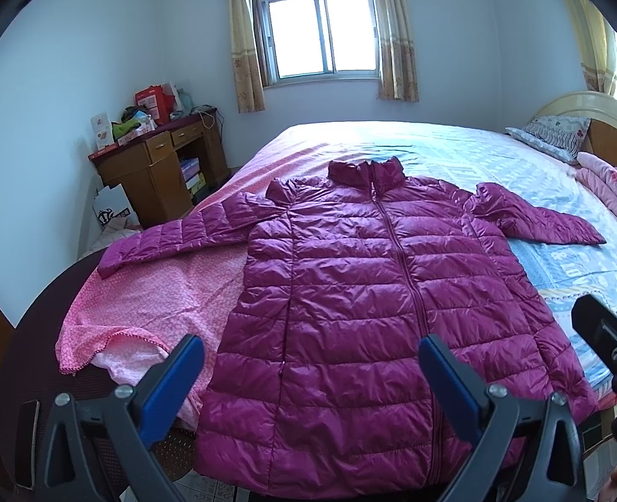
As seen in the photo, which lies farther from the camera: the surface at (344, 241) or the surface at (209, 166)?
The surface at (209, 166)
As seen in the photo, which lies farther from the camera: the surface at (458, 118) or the surface at (345, 465)?
The surface at (458, 118)
As seen in the photo, which lies farther from the camera: the surface at (266, 77) or the surface at (117, 393)?
The surface at (266, 77)
Guess how far the surface at (124, 151) is from the lens.
4.1 feet
Taking depth into account, what's the distance between the surface at (458, 118) and the surface at (124, 151)?
8.7 feet
